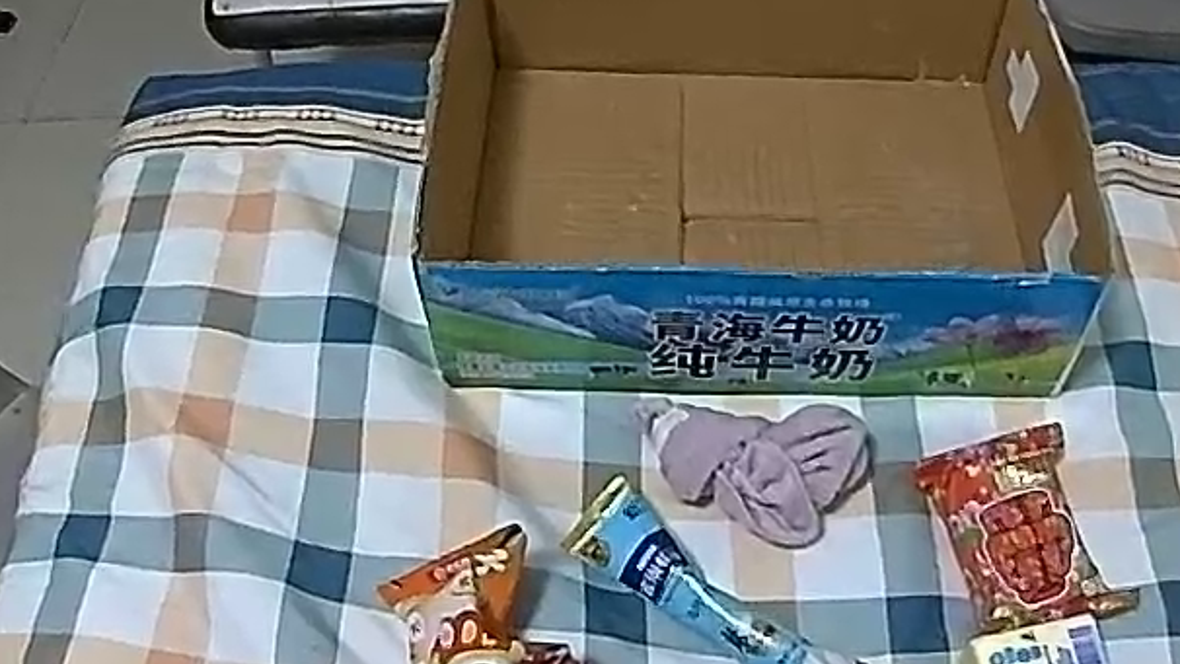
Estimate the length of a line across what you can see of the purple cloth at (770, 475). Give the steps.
True size ~ 9.8 cm
Edge pixels: (661, 475), (865, 475)
Apparent size = 865 - 661 = 204 px
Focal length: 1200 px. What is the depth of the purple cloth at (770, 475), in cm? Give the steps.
Distance from the camera = focal length * true size / apparent size = 1200 * 9.8 / 204 = 57.6 cm
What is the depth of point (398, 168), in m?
0.71
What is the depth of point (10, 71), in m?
1.94
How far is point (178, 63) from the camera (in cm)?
190.3
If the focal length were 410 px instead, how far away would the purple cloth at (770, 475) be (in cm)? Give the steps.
Distance from the camera = focal length * true size / apparent size = 410 * 9.8 / 204 = 19.7 cm
